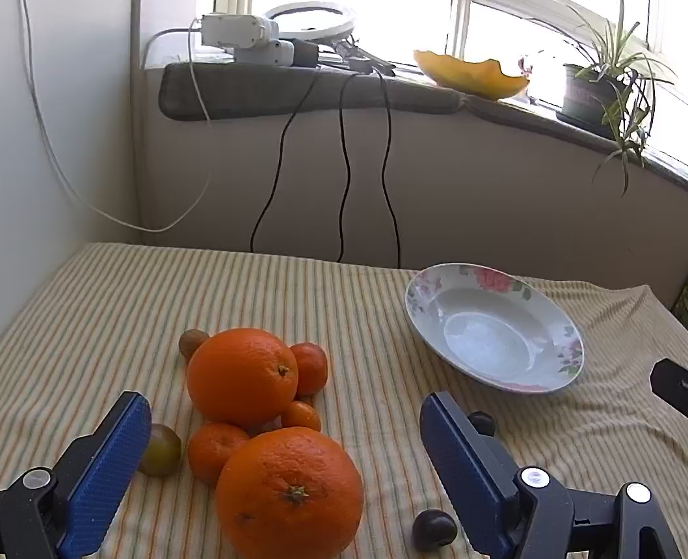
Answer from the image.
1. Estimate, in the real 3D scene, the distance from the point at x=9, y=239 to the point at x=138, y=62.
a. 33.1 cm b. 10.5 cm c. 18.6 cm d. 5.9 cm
a
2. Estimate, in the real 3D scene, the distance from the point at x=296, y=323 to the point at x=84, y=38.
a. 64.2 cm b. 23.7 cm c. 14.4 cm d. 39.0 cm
d
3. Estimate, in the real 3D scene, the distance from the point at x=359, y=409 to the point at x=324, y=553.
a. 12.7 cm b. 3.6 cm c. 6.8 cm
a
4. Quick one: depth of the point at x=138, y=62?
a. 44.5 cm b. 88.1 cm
a
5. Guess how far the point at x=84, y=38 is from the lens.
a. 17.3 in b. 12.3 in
b
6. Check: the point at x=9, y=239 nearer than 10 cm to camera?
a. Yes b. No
b
